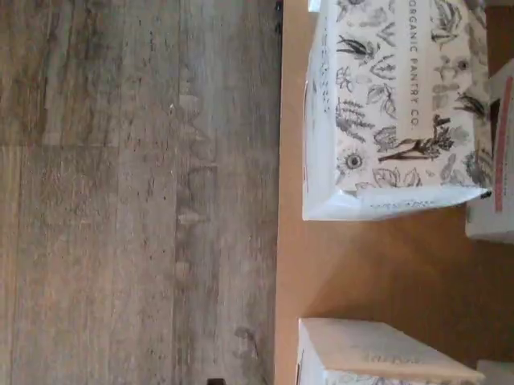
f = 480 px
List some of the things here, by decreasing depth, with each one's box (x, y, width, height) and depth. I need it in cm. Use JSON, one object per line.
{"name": "white patterned box", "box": [296, 318, 187, 67], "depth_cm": 22.7}
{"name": "white patterned box", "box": [303, 0, 189, 220], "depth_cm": 19.7}

